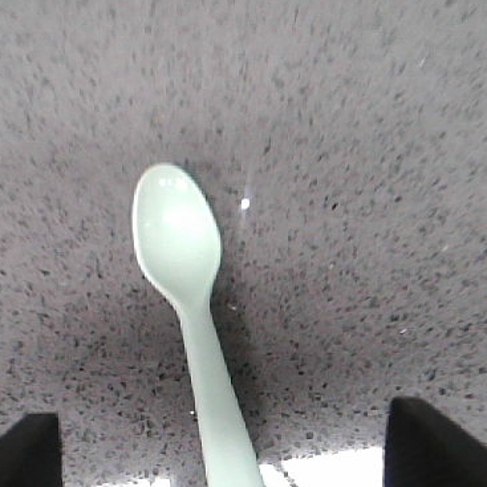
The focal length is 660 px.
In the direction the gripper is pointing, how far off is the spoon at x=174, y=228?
I'd say 14.3 cm.
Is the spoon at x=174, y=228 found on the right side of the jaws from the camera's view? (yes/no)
no
